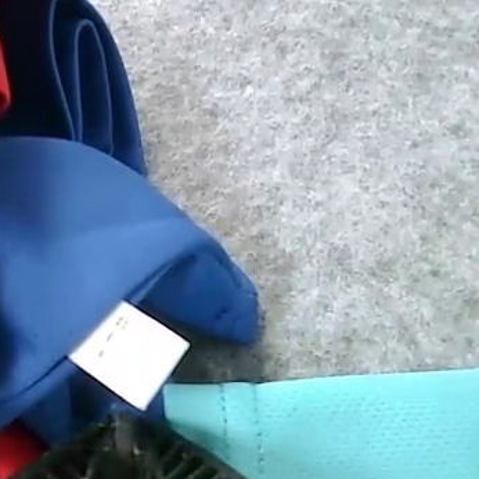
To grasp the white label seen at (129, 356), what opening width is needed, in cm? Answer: Probably around 1.5 cm.
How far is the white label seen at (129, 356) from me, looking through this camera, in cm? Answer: The camera is 10.8 cm from the white label seen at (129, 356).
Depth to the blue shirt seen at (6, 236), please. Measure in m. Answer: Its depth is about 0.115 m.
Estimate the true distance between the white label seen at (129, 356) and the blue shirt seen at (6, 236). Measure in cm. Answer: approx 3.2 cm
